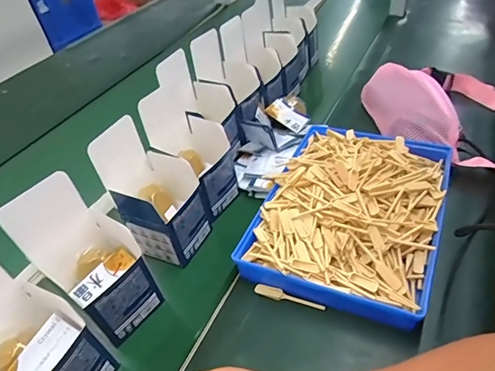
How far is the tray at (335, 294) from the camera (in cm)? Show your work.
Opposite edges: (235, 248), (428, 307)
Actual span: about 28.4 cm
Span in pixels = sqrt((428 - 235)^2 + (307 - 248)^2) = 202 px
Focal length: about 380 px
Distance = focal length * actual span / span in pixels = 380 * 28.4 / 202 = 53.4 cm
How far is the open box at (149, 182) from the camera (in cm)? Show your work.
Opposite edges: (112, 124), (193, 255)
Actual span: about 20.4 cm
Span in pixels = sqrt((193 - 112)^2 + (255 - 124)^2) = 154 px
Distance = focal length * actual span / span in pixels = 380 * 20.4 / 154 = 50.3 cm
